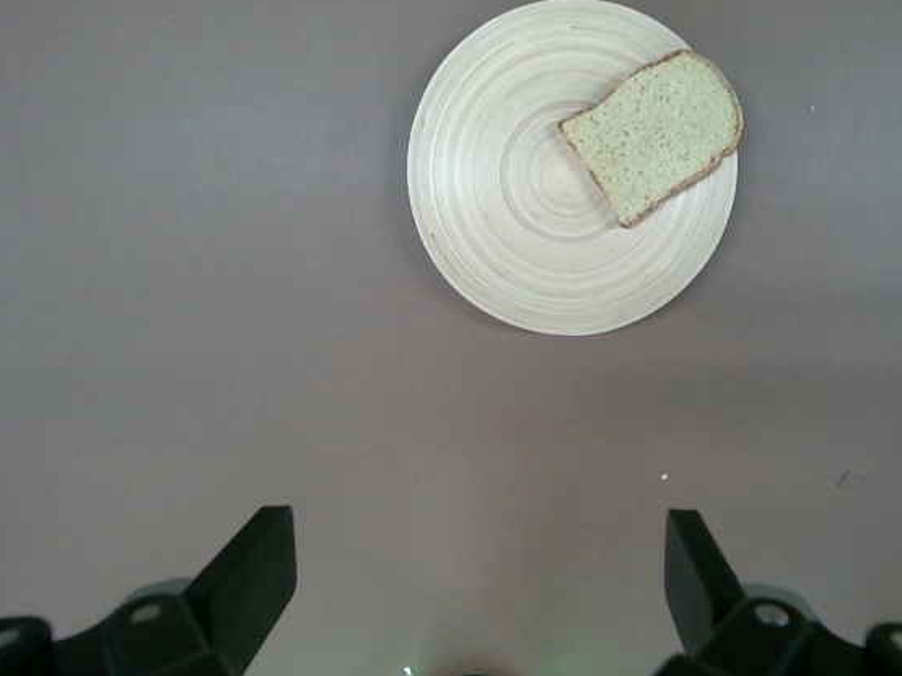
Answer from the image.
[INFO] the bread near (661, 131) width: 5.5 inches
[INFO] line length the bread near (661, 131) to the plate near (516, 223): 6.2 inches
